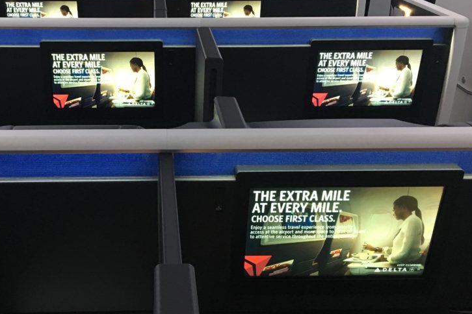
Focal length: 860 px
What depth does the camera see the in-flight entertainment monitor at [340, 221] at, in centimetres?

181.6 cm

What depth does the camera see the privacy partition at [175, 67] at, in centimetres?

291.9 cm

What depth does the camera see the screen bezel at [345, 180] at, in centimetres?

178.2 cm

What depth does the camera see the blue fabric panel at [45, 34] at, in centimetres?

289.7 cm

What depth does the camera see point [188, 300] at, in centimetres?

137.5 cm

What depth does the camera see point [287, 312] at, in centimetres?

193.9 cm

